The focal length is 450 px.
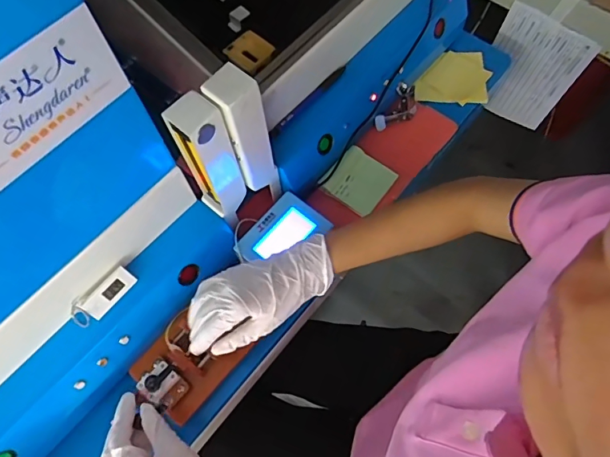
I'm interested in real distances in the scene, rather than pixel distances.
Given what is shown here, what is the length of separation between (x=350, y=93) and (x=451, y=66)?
199 mm

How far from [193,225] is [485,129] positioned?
1016mm

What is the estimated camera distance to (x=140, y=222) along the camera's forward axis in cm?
49.5

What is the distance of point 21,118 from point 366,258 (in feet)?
1.11

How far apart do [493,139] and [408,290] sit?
1.614 feet

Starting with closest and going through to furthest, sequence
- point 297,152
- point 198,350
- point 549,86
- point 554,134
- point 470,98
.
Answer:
point 198,350
point 297,152
point 470,98
point 549,86
point 554,134

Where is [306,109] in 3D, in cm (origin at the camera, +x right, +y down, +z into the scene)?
(0.1, -14.8, 56.0)

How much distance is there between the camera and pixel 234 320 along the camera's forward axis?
0.44 metres

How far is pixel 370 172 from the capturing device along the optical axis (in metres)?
0.60

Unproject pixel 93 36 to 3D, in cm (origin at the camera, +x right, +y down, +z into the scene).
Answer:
(-13.9, -12.7, 29.8)

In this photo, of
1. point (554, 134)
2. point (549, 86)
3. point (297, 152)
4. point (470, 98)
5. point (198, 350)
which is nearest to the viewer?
point (198, 350)

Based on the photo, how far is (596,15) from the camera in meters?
0.62

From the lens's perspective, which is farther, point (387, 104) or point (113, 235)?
point (387, 104)

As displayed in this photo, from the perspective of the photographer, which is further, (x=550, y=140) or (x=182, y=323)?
(x=550, y=140)

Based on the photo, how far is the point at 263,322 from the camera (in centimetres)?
46.1

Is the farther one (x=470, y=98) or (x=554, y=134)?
(x=554, y=134)

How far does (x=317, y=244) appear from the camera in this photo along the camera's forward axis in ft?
1.58

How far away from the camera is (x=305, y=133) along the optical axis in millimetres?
562

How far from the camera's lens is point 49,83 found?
29.5 cm

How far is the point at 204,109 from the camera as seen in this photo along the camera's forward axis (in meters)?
0.39

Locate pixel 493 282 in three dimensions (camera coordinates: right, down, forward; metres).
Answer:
(0.511, 0.146, 1.224)

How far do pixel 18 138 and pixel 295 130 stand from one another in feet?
1.05

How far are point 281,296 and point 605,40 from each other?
584mm
